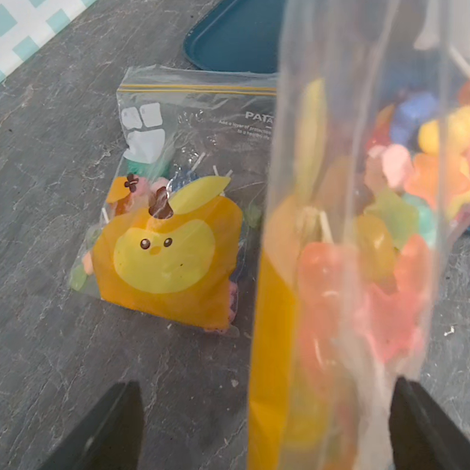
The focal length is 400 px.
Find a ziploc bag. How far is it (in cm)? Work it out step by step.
Pixel: (167, 253)
Edges: (152, 313), (214, 72)
Apparent span = √((214 - 152)² + (313 - 72)²) = 249 px
Physical span ≈ 19.6 cm
Depth = focal length · physical span / apparent span = 400 · 19.6 / 249 = 31.5 cm
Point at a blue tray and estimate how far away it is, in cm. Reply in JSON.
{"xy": [231, 44], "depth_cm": 46.4}
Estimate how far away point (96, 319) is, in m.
0.340
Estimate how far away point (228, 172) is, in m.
0.333
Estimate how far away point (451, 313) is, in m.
0.276
